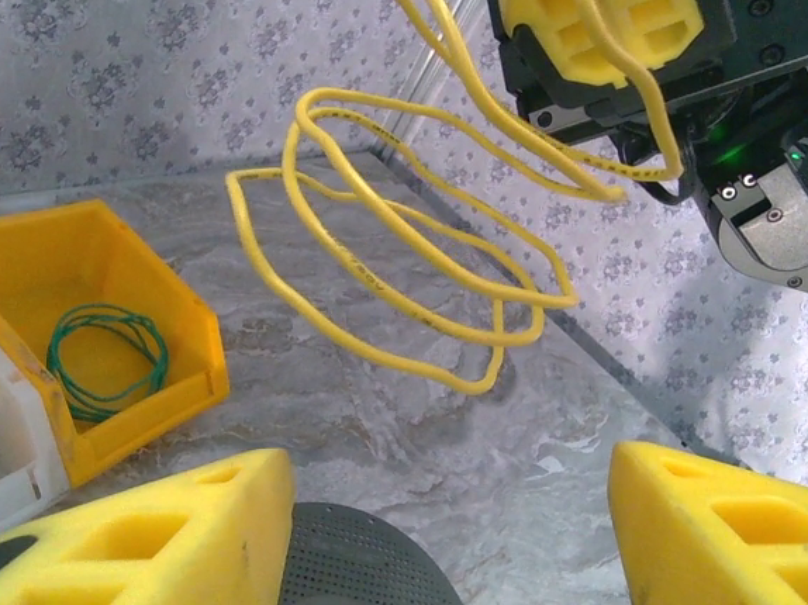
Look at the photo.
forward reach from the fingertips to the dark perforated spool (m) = 0.158
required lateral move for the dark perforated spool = left
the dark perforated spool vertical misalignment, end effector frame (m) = 0.234 down
